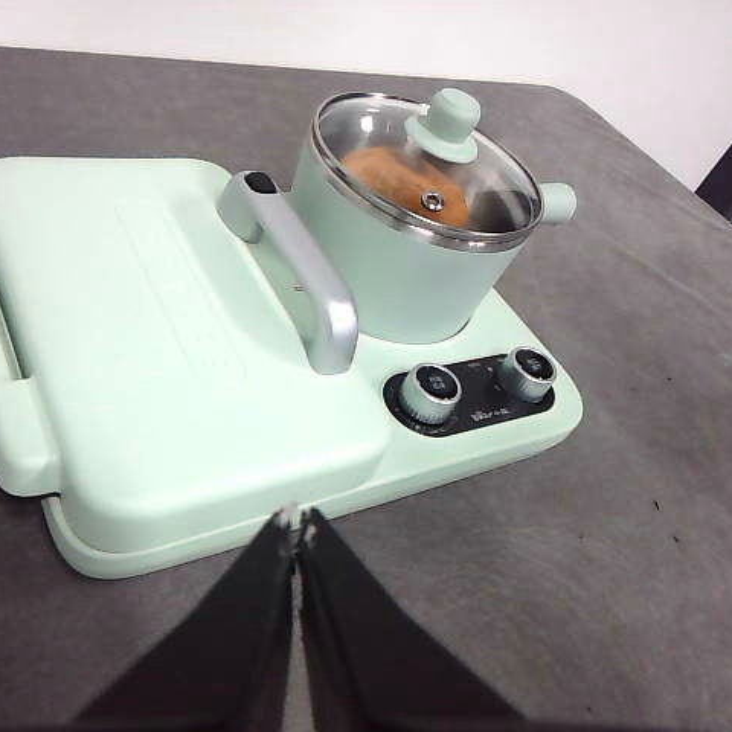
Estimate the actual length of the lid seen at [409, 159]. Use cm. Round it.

about 15 centimeters

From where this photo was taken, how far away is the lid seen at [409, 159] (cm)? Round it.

about 43 centimeters

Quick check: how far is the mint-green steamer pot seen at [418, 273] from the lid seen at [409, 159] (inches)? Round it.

about 3 inches

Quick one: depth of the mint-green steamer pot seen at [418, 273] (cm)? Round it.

about 41 centimeters

